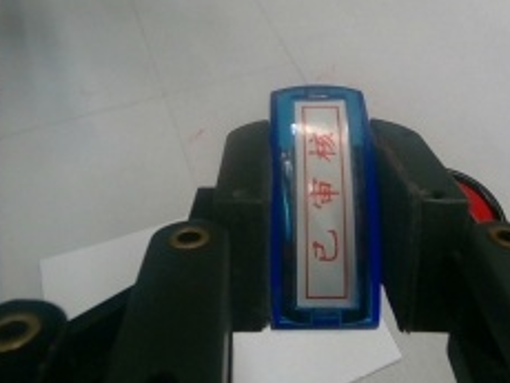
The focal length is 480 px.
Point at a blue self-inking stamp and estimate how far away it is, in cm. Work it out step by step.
Position in the image: (324, 206)
Edge pixels: (324, 87), (324, 326)
Size in pixels = 326 - 87 = 239 px
Actual size ≈ 4.4 cm
Distance = focal length × actual size / size in pixels = 480 × 4.4 / 239 = 8.8 cm
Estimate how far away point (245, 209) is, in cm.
7.4
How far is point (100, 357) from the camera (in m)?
0.064
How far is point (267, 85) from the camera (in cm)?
32.6
